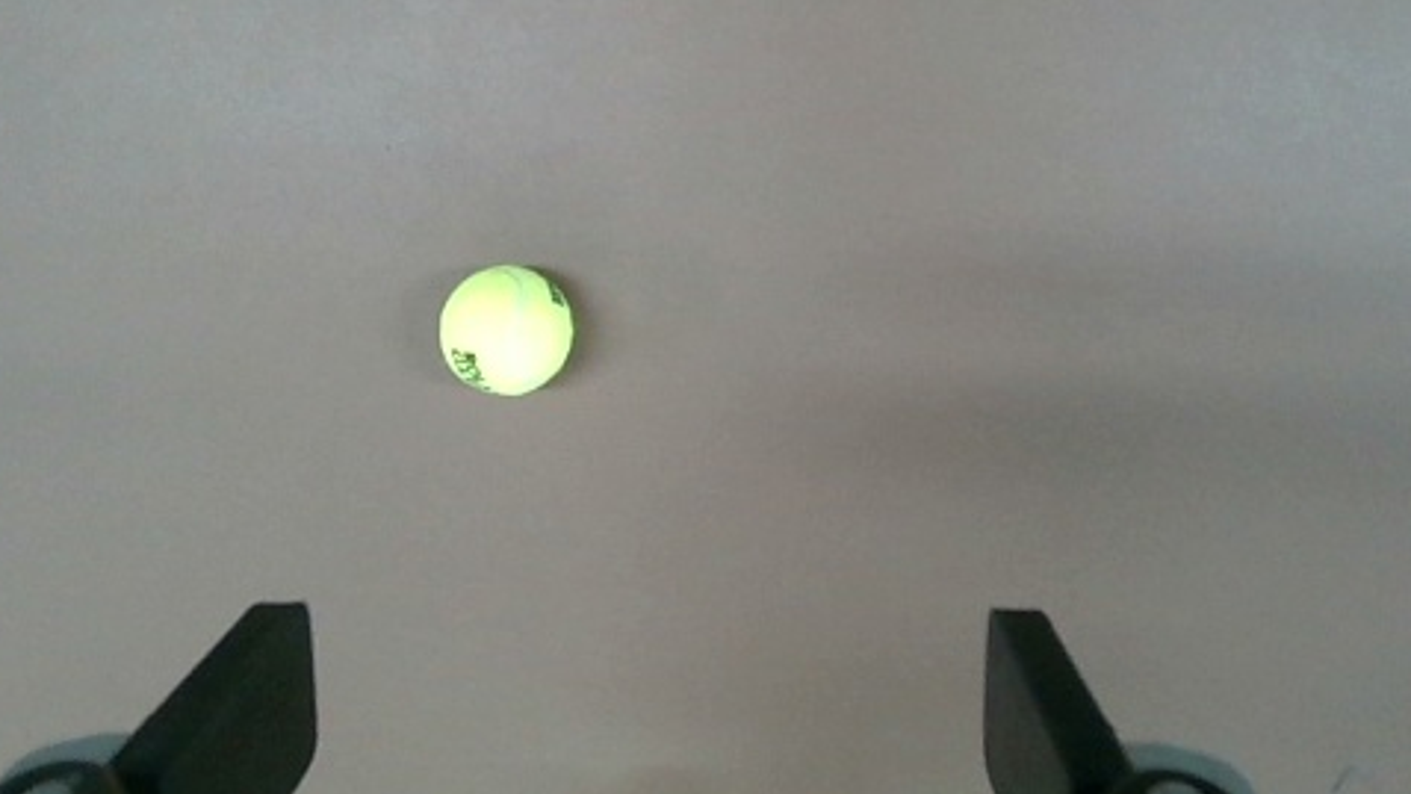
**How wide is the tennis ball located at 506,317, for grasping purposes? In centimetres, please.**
To fit around the tennis ball located at 506,317, the fingers should spread 6.6 centimeters.

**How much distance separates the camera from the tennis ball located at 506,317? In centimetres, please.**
Along the camera's viewing axis, the tennis ball located at 506,317 is 58.3 centimeters out.

